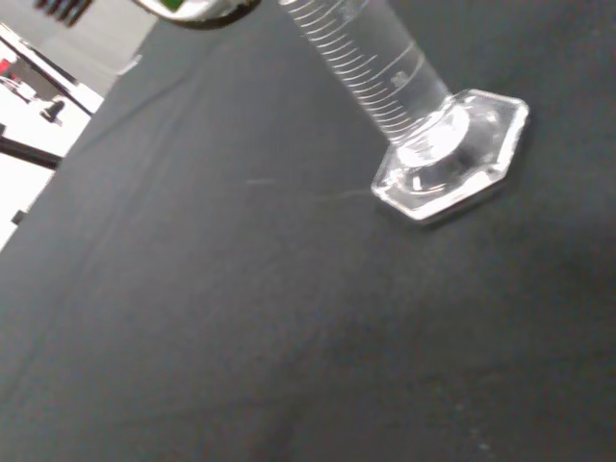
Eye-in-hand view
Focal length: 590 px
Distance of the spot at pixel (87, 410) from the lens?
A. 39.9cm
B. 28.3cm
B
What's the camera's distance to the spot at pixel (575, 241)?
A. 27.4cm
B. 16.6cm
B
I want to know how far the spot at pixel (62, 282) is from the spot at pixel (469, 425).
A. 34.1cm
B. 63.8cm
A
How far does the camera sit from the spot at pixel (411, 362)?
A. 28.8cm
B. 17.7cm
B
Tell me whether the spot at pixel (62, 282) is closer to the camera than the spot at pixel (323, 133).
A. No
B. Yes
A
